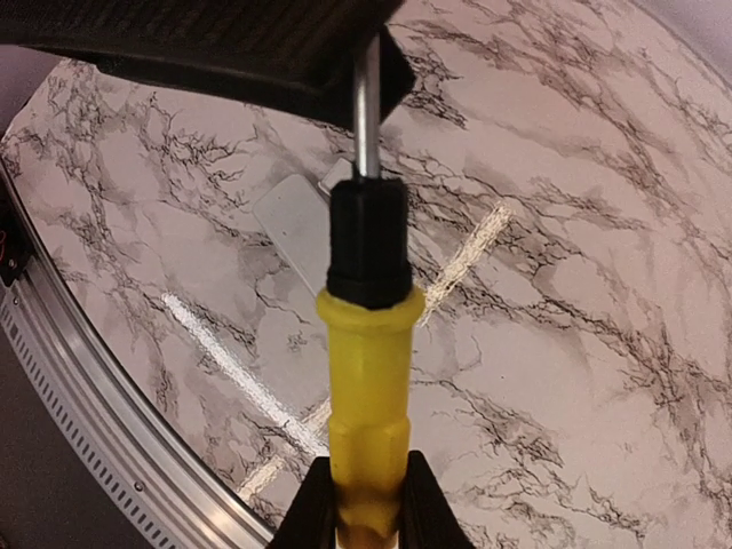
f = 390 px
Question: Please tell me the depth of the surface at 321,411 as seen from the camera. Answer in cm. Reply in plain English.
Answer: That's 30.8 centimetres.

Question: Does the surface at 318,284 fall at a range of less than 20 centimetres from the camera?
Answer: No.

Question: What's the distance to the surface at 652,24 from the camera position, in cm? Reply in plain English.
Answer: Approximately 32.3 centimetres.

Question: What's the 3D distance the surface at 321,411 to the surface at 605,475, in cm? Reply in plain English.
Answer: Estimated: 26.0 centimetres.

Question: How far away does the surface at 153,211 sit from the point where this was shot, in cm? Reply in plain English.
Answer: The surface at 153,211 sits about 35.3 centimetres away.

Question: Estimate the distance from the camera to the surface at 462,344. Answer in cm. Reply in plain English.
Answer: About 30.3 centimetres from the camera.

